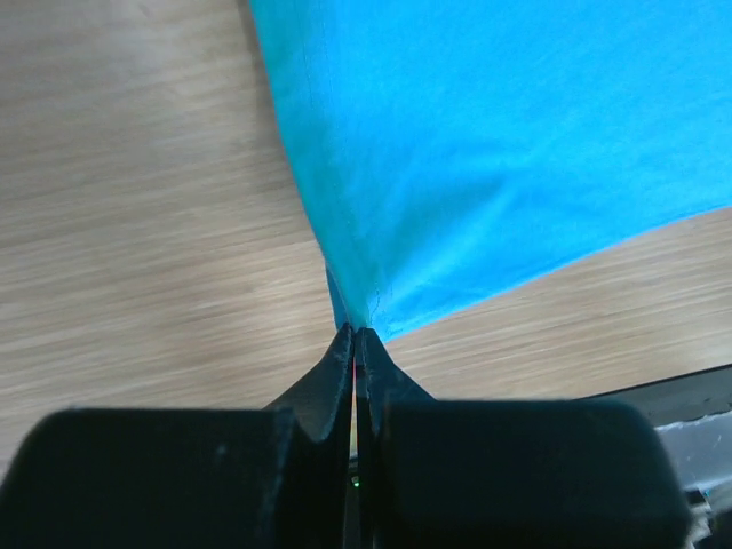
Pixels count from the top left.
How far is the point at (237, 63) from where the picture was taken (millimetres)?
126 millimetres.
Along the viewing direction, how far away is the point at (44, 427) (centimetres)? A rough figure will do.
3 centimetres.
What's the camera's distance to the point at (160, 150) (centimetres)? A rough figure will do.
14 centimetres.
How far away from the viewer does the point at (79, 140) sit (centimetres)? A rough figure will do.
13 centimetres.
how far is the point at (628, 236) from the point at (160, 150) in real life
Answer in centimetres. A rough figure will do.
20 centimetres.
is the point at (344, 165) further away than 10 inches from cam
No.
